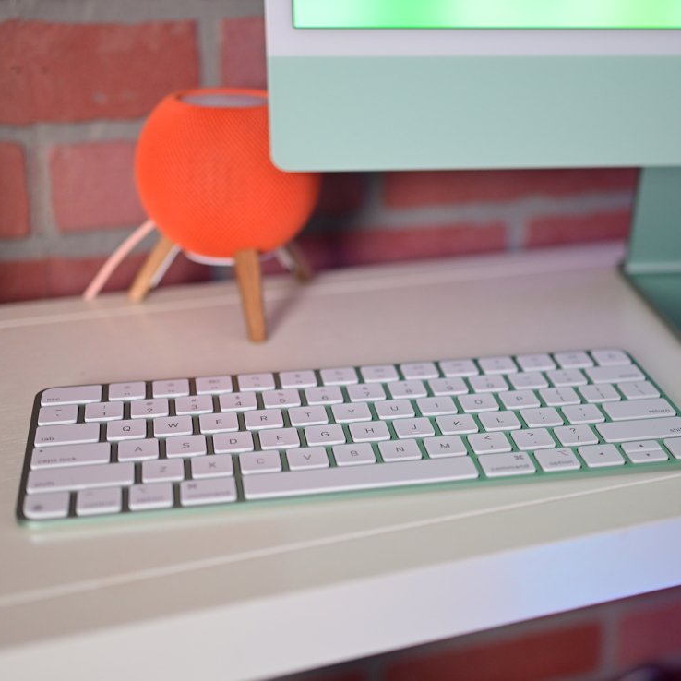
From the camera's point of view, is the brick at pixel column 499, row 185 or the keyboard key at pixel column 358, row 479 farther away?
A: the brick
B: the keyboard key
A
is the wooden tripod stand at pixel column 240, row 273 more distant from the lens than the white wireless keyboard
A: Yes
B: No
A
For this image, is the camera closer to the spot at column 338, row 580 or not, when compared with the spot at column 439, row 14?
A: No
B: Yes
B
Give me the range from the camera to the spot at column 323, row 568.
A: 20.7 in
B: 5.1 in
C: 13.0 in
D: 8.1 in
A
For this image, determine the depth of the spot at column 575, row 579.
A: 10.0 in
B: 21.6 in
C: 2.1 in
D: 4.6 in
B
